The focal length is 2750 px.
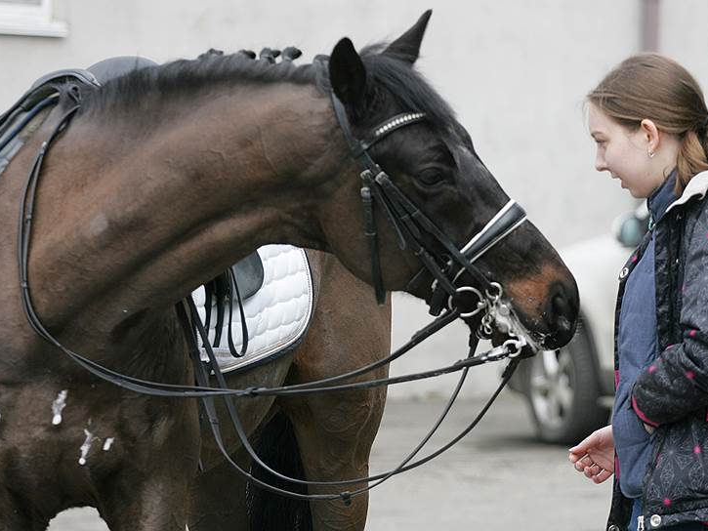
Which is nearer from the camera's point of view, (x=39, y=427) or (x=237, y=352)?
(x=39, y=427)

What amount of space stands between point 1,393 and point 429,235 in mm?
1102

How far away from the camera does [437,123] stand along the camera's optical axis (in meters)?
6.19

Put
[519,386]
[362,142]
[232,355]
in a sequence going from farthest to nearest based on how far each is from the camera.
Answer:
[519,386] > [232,355] > [362,142]

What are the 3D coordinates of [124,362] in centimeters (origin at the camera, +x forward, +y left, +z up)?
(663, 55, -23)

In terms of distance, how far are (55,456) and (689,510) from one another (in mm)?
1576

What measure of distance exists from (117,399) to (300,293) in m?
1.98

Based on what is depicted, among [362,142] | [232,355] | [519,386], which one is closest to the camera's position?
[362,142]

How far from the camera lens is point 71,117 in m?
6.86

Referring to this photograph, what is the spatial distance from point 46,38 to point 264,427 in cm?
1090

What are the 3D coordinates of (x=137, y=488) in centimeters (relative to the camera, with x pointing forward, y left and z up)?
(675, 53, -55)

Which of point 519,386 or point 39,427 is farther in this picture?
point 519,386

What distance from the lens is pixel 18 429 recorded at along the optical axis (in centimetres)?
646

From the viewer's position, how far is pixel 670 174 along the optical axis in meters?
6.21

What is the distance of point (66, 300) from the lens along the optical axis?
6439 millimetres

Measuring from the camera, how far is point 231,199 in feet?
20.6

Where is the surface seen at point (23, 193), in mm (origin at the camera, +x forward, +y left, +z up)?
(6577, 789, 172)

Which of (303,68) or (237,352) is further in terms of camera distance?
(237,352)

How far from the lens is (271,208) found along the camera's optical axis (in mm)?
6291

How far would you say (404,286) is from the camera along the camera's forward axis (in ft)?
20.8

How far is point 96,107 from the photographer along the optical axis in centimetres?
672

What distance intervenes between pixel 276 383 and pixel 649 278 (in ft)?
8.19

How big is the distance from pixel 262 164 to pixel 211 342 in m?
1.42
